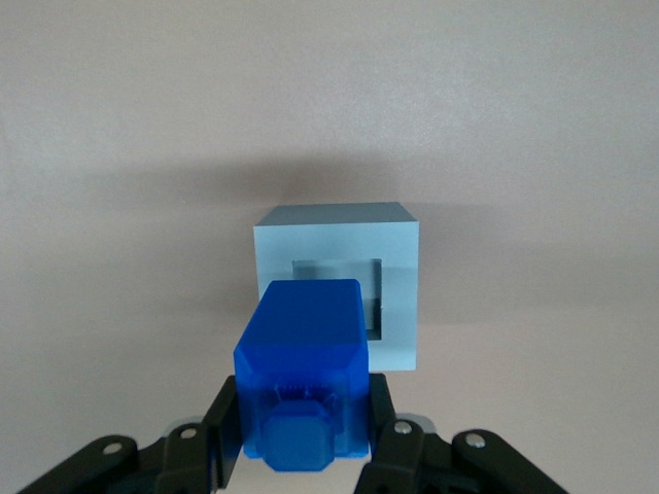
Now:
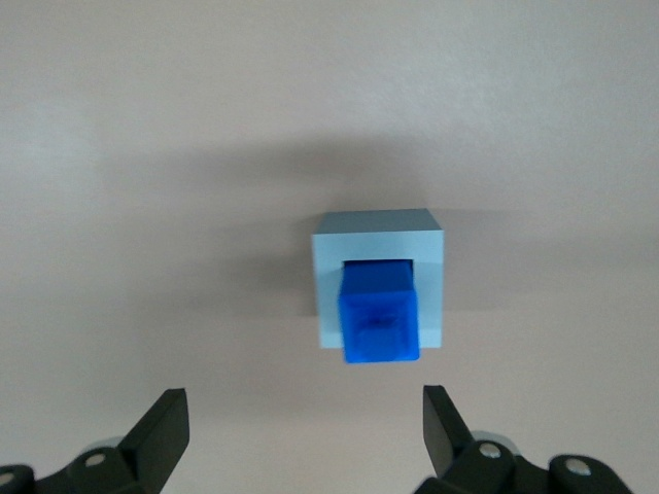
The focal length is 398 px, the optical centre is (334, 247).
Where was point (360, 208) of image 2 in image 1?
[319, 201]
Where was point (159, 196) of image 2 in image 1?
[71, 183]
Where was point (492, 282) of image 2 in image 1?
[474, 290]
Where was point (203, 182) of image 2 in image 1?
[126, 167]
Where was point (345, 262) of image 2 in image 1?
[294, 265]
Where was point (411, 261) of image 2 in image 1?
[378, 263]
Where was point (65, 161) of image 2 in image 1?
out of view
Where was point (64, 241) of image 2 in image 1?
out of view
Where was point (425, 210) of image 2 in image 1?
[397, 204]
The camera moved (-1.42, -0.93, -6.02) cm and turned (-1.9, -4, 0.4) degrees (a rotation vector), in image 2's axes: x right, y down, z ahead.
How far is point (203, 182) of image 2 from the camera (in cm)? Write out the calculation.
Match in image 1: (126, 167)
Lens distortion: small
Without the rotation = (126, 167) rotated by (1.9, 4, -0.4) degrees = (158, 157)
Shift in x = 158 - 203 = -45 px
Pixels from centre = 158 - 334 = -176 px
Depth = (focal length * move right - pixels from centre * move ahead) / shift = (398 * (-1.42) - (-176) * (-6.02)) / (-45) = (-565.16 - 1059.52) / (-45) = -1624.68 / (-45) = 36.1 cm
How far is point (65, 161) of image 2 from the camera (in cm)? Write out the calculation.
Match in image 1: out of view, so can't triangulate
Depth: about 36.1 cm
